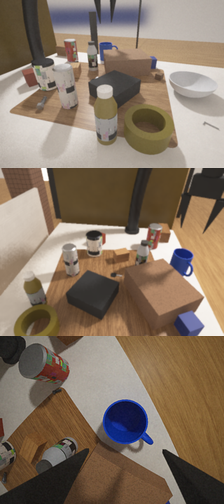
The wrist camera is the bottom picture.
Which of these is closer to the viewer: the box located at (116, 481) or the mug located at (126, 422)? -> box
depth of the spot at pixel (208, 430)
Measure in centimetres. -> 95.0
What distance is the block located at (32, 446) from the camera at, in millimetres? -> 314
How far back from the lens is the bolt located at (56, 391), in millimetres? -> 332
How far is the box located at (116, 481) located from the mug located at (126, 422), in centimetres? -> 13.5
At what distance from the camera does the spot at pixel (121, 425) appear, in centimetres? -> 33.4
